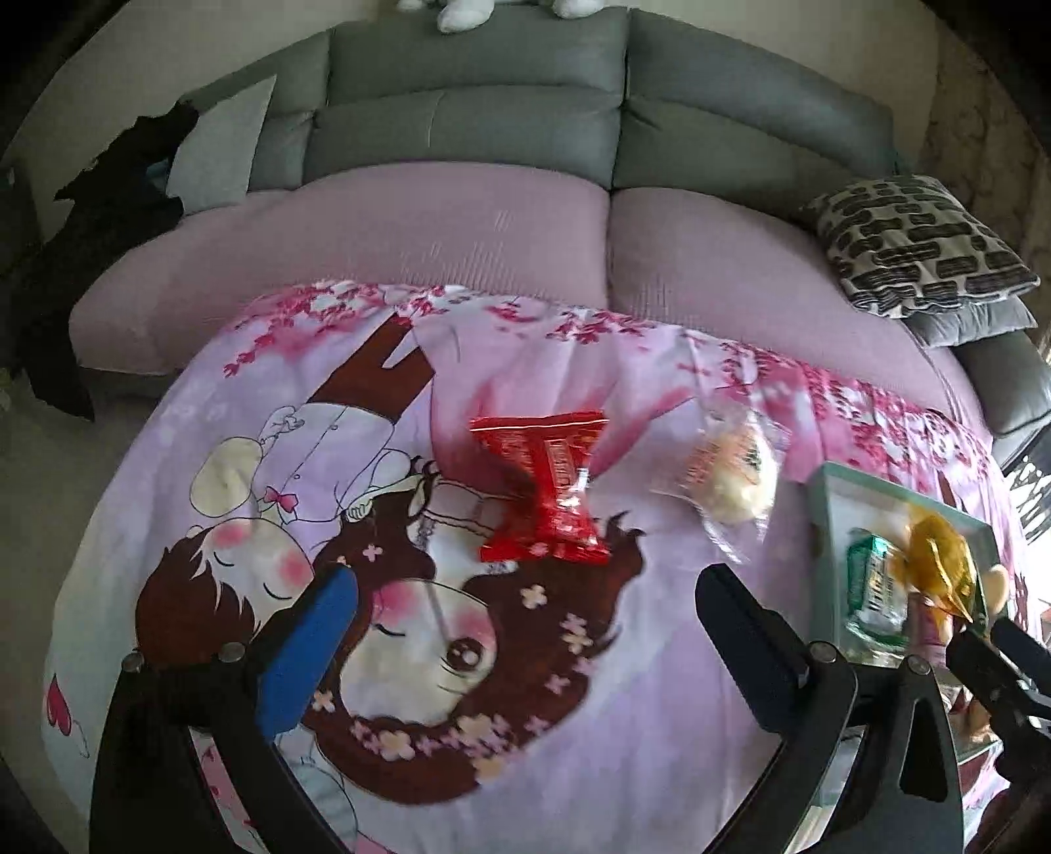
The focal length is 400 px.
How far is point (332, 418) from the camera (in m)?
0.258
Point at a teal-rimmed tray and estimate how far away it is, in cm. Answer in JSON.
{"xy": [820, 524], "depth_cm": 21.3}
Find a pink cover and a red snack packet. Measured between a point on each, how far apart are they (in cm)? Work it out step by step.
Pink cover: pixel (458, 230), depth ~ 48.4 cm
Red snack packet: pixel (537, 486), depth ~ 19.6 cm
Difference in the image plane ~ 32.9 cm
Depth difference = 48.4 - 19.6 = 28.8 cm
Total distance = sqrt(difference in the image plane**2 + depth difference**2) = sqrt(32.9**2 + 28.8**2) = 43.7 cm
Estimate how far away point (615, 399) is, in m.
0.287
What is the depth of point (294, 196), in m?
0.627
